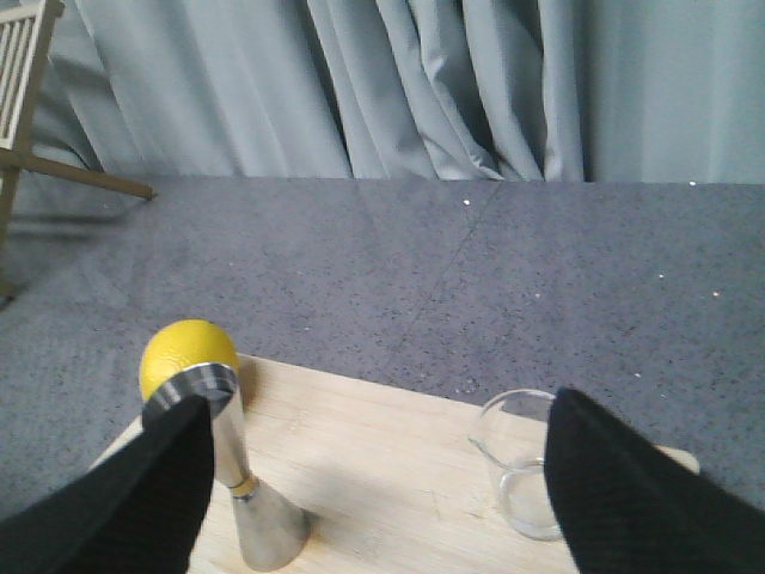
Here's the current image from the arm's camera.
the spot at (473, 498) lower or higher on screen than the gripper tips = lower
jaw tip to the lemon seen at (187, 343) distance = 0.319 metres
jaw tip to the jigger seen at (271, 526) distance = 0.233 metres
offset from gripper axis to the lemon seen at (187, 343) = left: 0.134 metres, then down: 0.116 metres
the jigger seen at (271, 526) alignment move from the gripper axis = left: 0.060 metres, then down: 0.167 metres
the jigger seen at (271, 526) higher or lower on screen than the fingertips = lower
